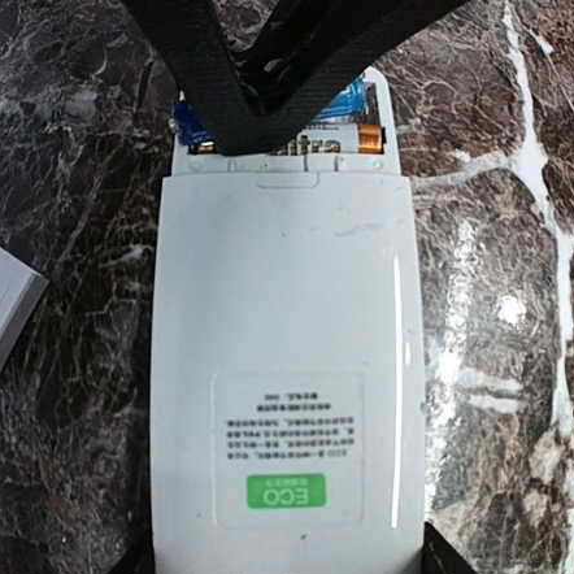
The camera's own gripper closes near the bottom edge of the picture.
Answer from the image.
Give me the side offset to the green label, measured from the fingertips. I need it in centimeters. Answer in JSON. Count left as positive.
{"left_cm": 0.2}

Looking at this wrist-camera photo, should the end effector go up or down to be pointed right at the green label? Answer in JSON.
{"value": "up"}

